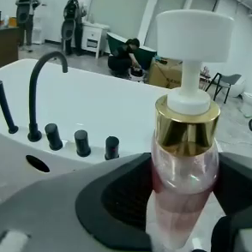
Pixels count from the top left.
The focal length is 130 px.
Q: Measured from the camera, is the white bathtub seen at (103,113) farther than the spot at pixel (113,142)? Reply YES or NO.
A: YES.
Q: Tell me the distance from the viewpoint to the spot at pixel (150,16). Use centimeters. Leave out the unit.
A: 262.6
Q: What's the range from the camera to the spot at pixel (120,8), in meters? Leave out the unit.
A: 2.700
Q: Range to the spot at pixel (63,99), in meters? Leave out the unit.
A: 1.103
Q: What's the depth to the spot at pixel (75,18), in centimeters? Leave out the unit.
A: 240.8
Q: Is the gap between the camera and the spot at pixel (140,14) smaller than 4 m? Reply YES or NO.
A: YES.
